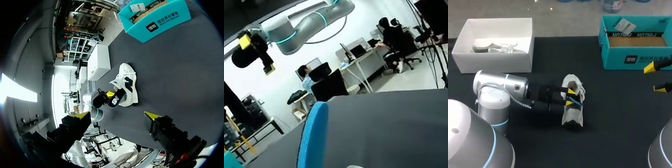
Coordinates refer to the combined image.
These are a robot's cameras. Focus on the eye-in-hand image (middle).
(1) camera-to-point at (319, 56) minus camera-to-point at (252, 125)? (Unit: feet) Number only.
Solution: 3.8
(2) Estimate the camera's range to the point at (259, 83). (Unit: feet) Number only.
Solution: 9.3
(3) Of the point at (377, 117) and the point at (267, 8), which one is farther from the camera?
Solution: point at (267, 8)
